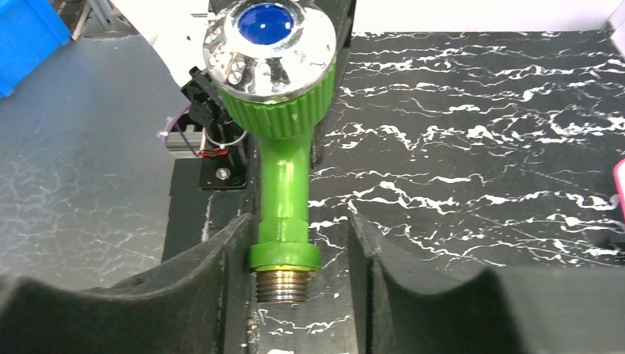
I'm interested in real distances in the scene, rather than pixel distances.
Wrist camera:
A straight line from the spot at pixel (518,142) to the spot at pixel (312,174) would be 34 cm long.
Seen from the camera, the spot at pixel (304,219) lies at a depth of 13 cm.
The spot at pixel (312,174) appears at a camera distance of 52 cm.
In this image, the depth of the spot at pixel (479,73) is roughly 63 cm.
The spot at pixel (518,142) appears at a camera distance of 55 cm.
